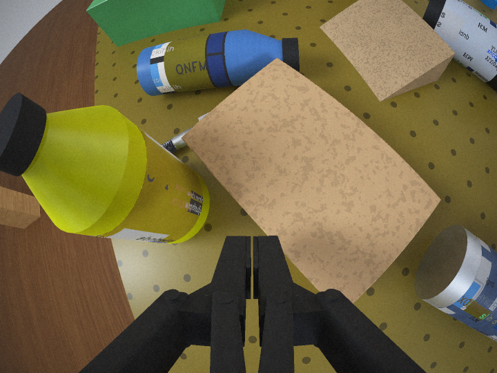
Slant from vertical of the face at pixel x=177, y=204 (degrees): 0°
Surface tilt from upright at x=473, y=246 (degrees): 61°
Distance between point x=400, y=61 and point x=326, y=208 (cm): 16 cm
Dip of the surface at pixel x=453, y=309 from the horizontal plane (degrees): 62°
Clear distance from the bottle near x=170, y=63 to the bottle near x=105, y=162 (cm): 7 cm
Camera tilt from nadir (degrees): 18°
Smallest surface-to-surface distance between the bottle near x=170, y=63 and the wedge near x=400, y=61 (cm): 5 cm
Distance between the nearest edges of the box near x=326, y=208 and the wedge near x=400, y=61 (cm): 6 cm
